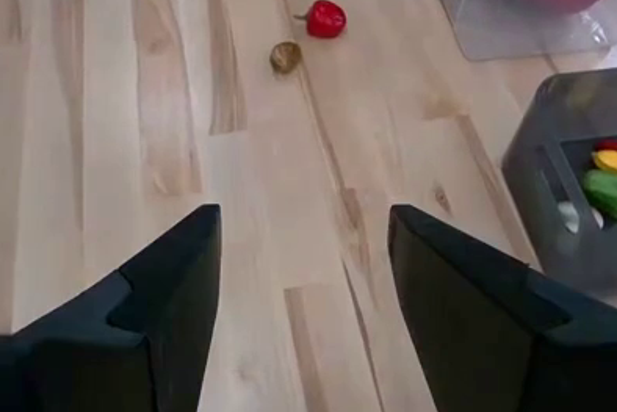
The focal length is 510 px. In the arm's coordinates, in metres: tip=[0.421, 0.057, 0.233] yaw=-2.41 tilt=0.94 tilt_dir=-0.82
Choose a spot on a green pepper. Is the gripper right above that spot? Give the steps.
Green pepper: pixel (611, 188)
Going straight down, the gripper lands at: (299, 392)
Gap right in the image ~ 0.219 m
Gap up in the image ~ 0.122 m
Image right, in the arm's axes = (cos(yaw), sin(yaw)) = (cos(-2.41), sin(-2.41)) = (-0.744, -0.668)
Image up, in the arm's axes = (-sin(yaw), cos(yaw)) = (0.668, -0.744)
Move = gap right * image right + gap up * image up = 0.219 * (-0.744, -0.668) + 0.122 * (0.668, -0.744) = (-0.081, -0.237) m
Goal = tip + move = (0.421, 0.057) + (-0.081, -0.237) = (0.340, -0.180) m
Distance to move = sqrt((-0.081)**2 + (-0.237)**2) = 0.250 m
Lined up (within 0.02 m)? 0.250 >= 0.02, so no
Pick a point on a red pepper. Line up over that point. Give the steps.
Red pepper: pixel (326, 16)
Going straight down, the gripper lands at: (299, 392)
Gap right in the image ~ 0.033 m
Gap up in the image ~ 0.289 m
Image right, in the arm's axes = (cos(yaw), sin(yaw)) = (cos(-2.41), sin(-2.41)) = (-0.744, -0.668)
Image up, in the arm's axes = (-sin(yaw), cos(yaw)) = (0.668, -0.744)
Move = gap right * image right + gap up * image up = 0.033 * (-0.744, -0.668) + 0.289 * (0.668, -0.744) = (0.169, -0.237) m
Goal = tip + move = (0.421, 0.057) + (0.169, -0.237) = (0.590, -0.180) m
Distance to move = sqrt(0.169**2 + (-0.237)**2) = 0.291 m
Lined up before moving (within 0.02 m)? 0.291 >= 0.02, so no
